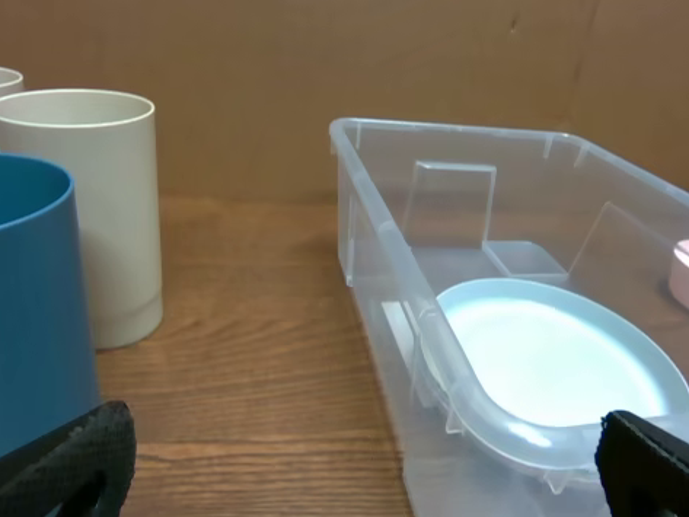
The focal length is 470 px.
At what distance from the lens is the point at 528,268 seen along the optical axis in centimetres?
49.9

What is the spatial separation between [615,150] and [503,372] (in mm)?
451

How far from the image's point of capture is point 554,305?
15.89 inches

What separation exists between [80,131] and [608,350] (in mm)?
395

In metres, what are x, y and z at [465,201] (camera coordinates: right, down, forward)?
(0.133, -0.062, 0.513)

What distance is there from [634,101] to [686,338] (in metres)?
0.369

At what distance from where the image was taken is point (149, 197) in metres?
0.324

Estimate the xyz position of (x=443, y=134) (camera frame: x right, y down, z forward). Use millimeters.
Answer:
(101, -126, 477)

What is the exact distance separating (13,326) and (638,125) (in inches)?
27.89

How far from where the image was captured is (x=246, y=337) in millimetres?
380

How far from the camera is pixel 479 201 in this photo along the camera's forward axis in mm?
514

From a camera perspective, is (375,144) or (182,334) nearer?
(182,334)

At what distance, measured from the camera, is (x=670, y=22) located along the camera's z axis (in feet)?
1.810

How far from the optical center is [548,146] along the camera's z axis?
0.494 m

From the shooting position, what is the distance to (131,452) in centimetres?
9.8

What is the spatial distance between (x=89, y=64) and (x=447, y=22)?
395 mm

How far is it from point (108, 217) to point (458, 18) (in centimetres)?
43.4

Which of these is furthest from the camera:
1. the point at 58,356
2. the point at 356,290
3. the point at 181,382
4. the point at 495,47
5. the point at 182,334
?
the point at 495,47

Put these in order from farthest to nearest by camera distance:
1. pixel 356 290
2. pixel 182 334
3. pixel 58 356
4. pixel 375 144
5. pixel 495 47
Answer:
pixel 495 47, pixel 375 144, pixel 356 290, pixel 182 334, pixel 58 356

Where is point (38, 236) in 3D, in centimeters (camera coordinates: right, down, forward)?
(-12.1, -0.9, 19.2)

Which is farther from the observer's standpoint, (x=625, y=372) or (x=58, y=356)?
(x=625, y=372)

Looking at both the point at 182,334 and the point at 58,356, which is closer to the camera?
the point at 58,356

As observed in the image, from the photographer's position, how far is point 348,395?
13.11 inches
